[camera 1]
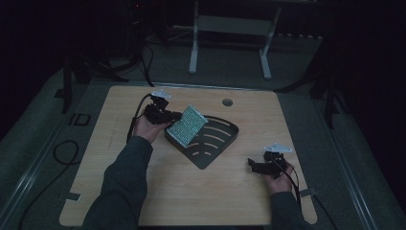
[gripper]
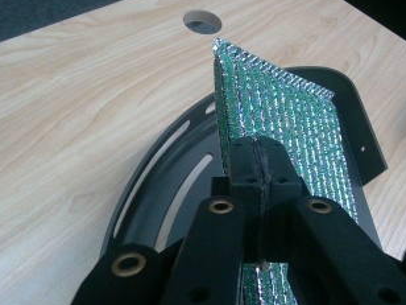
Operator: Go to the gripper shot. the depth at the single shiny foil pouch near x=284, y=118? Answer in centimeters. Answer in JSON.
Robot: {"estimate_cm": 15.4}
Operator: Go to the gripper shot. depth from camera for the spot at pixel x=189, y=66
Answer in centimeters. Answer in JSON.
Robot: {"estimate_cm": 32.0}
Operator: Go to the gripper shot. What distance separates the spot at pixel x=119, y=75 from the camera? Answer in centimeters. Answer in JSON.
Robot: {"estimate_cm": 29.9}
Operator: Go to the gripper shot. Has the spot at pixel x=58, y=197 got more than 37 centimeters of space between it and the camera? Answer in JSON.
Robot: {"estimate": false}
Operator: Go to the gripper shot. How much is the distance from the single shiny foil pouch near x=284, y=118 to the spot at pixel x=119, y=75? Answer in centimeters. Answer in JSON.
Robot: {"estimate_cm": 20.3}
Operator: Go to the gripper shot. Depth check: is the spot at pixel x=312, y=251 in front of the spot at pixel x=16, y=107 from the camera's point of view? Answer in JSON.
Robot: {"estimate": true}
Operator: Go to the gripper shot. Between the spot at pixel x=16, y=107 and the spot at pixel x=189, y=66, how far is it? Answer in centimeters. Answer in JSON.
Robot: {"estimate_cm": 16.8}
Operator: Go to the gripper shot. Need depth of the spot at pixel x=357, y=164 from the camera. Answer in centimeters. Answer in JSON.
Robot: {"estimate_cm": 27.3}
